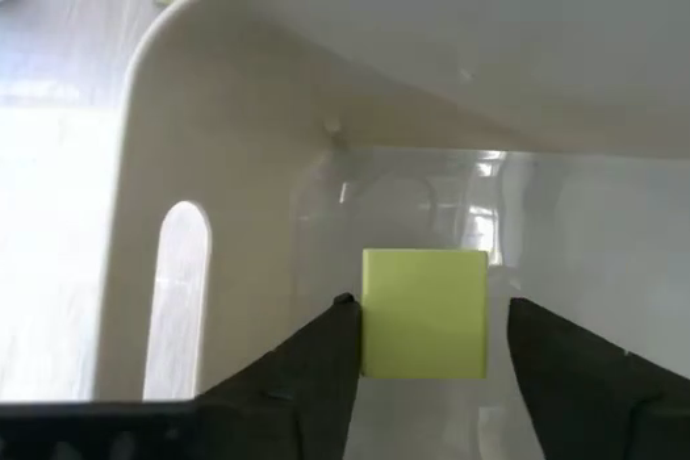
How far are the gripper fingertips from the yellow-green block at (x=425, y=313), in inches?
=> Distance is 0.4 in.
